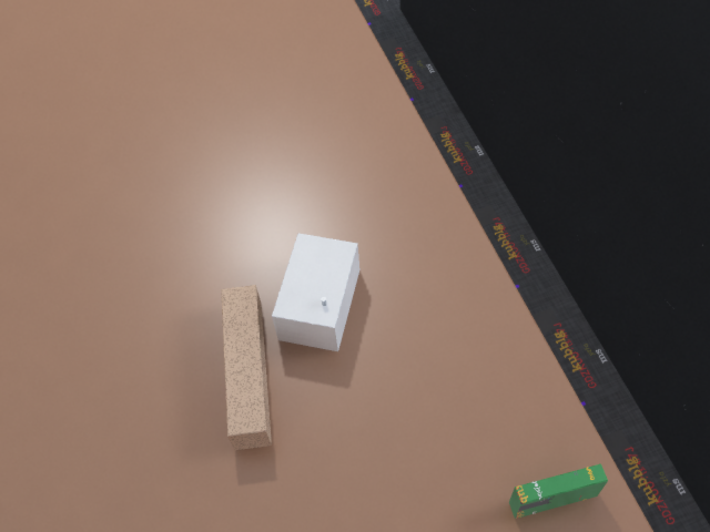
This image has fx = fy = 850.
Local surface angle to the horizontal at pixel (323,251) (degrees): 0 deg
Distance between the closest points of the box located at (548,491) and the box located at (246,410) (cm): 18.9 centimeters
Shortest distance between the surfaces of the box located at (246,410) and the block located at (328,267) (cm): 1.2 centimeters
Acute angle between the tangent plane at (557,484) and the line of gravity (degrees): 90 deg
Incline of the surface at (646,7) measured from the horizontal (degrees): 90 deg
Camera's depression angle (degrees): 59 deg
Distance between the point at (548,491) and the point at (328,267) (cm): 24.7 centimeters
